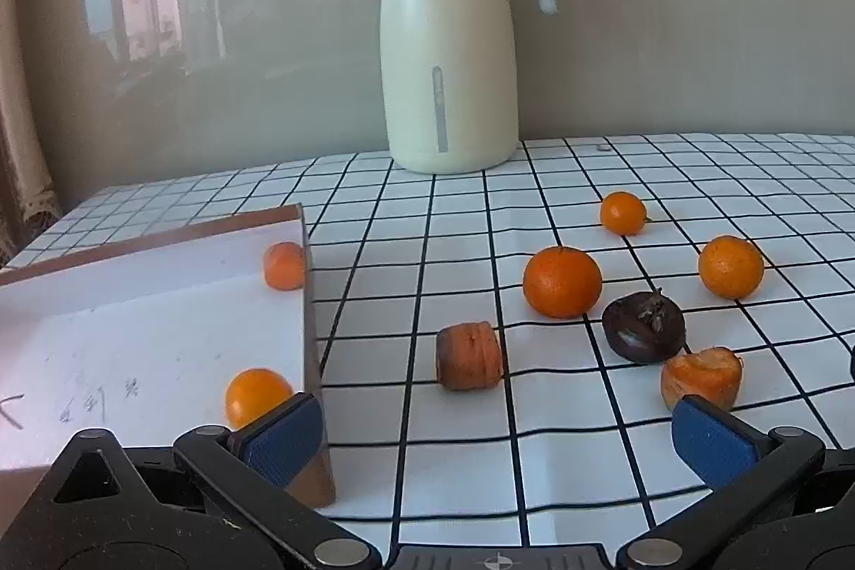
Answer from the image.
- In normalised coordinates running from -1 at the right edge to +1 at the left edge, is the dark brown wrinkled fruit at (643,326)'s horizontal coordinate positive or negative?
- negative
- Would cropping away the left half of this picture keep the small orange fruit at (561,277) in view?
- yes
